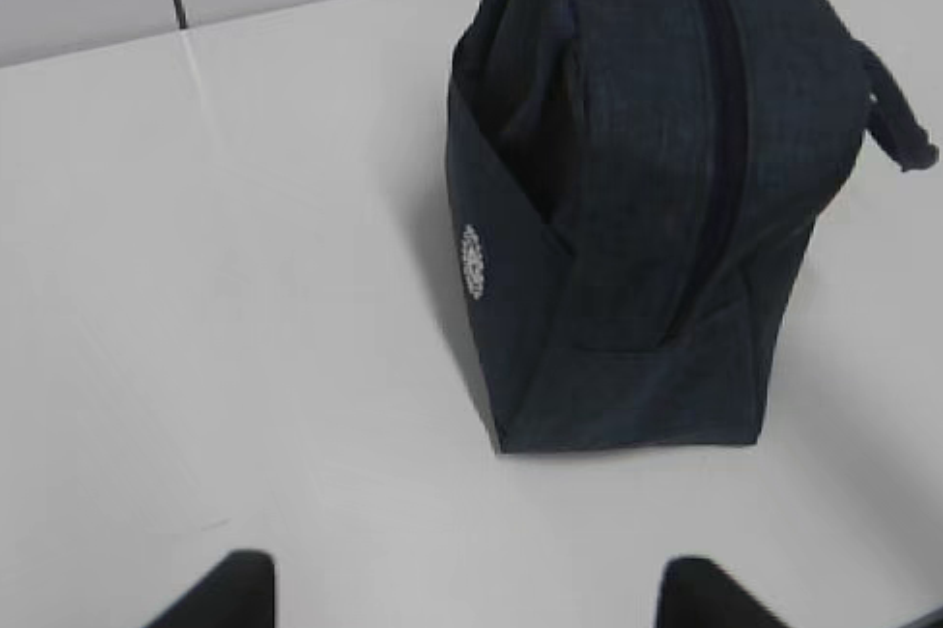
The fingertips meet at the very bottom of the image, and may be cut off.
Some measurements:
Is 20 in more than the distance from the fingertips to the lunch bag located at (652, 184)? Yes.
